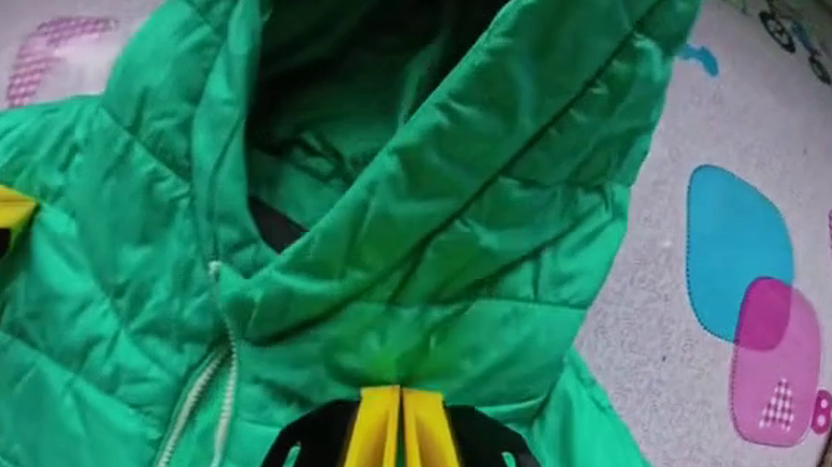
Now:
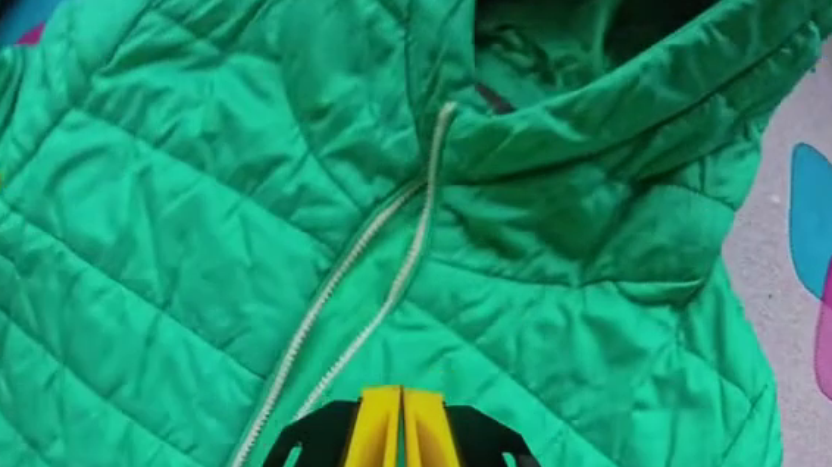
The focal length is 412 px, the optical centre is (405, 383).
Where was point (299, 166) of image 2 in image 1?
[112, 345]
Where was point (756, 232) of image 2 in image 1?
[641, 290]
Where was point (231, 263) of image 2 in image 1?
[75, 441]
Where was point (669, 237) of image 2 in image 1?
[494, 362]
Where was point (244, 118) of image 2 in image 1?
[61, 288]
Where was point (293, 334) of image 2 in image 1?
out of view
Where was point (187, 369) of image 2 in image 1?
out of view
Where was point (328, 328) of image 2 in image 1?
out of view
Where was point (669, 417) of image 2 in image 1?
out of view
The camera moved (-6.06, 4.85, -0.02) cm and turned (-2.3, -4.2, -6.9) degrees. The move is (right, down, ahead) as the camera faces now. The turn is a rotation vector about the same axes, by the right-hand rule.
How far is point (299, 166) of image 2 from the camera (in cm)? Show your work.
Same point in image 1: (112, 345)
Lens distortion: too large to triangulate
Depth ~ 14.2 cm
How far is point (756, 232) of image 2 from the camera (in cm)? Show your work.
Same point in image 1: (641, 290)
Lens distortion: too large to triangulate
Depth ~ 17.0 cm
